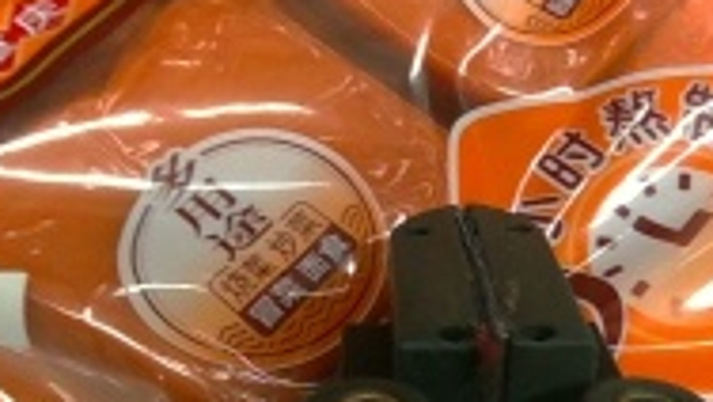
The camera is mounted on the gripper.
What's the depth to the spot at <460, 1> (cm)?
12.9
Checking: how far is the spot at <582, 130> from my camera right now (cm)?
11.7
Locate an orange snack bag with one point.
<642, 157>
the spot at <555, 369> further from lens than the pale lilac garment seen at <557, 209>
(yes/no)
not in view
